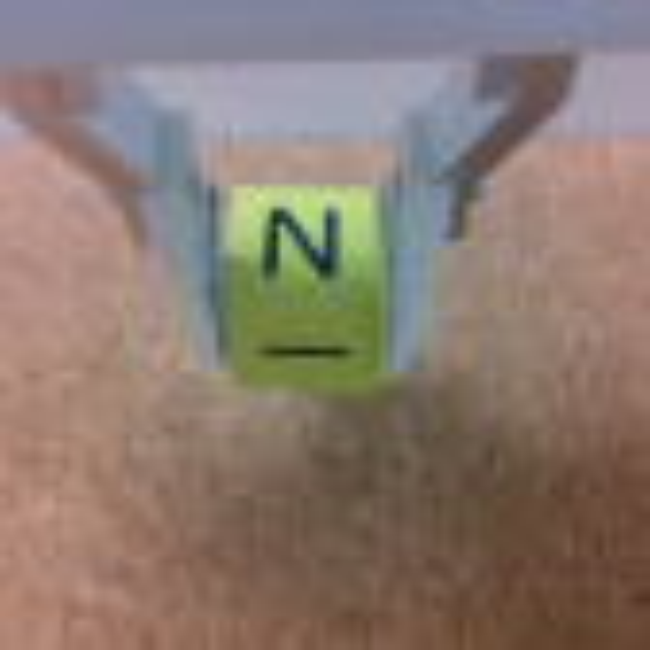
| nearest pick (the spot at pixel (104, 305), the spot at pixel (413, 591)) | the spot at pixel (413, 591) |
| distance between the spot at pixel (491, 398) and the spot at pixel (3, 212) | 7.3 inches |
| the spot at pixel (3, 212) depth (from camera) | 11.6 inches |
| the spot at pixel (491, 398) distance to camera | 9.4 inches |
